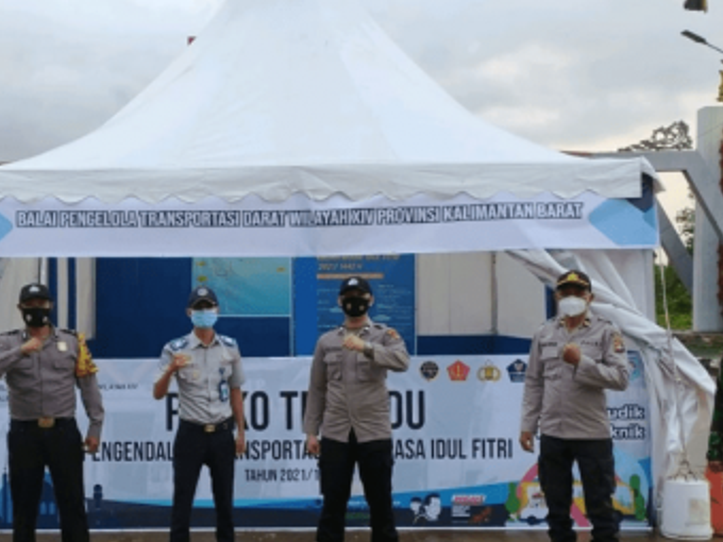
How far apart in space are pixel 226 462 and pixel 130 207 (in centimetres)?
198

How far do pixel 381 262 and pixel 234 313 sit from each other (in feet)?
4.90

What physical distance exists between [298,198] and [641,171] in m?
2.26

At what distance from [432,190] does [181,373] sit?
2205mm

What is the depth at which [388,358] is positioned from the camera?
5268 mm

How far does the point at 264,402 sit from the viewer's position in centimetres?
662

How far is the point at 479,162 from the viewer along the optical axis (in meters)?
6.75

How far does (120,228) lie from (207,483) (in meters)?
1.82

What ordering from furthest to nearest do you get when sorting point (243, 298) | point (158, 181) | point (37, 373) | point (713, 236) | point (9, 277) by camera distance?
point (713, 236)
point (243, 298)
point (9, 277)
point (158, 181)
point (37, 373)

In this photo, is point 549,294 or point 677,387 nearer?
point 677,387

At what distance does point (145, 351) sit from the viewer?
9.60 metres

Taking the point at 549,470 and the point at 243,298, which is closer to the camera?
the point at 549,470

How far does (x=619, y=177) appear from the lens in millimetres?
6710

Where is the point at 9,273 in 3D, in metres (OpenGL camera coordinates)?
(-2.94, -0.02, -7.99)

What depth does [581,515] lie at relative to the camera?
677 centimetres

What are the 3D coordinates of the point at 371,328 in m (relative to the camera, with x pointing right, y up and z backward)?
(0.05, -0.31, -5.39)

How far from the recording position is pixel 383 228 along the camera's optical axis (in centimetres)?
657

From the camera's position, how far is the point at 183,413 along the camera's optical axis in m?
5.39

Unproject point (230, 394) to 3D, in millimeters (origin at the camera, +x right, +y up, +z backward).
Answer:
(-744, -702, -5548)

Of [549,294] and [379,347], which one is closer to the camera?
[379,347]

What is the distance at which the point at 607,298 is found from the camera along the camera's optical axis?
6.75 meters

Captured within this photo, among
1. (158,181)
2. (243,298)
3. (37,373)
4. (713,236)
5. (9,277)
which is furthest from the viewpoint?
(713,236)

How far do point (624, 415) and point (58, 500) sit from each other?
372 centimetres
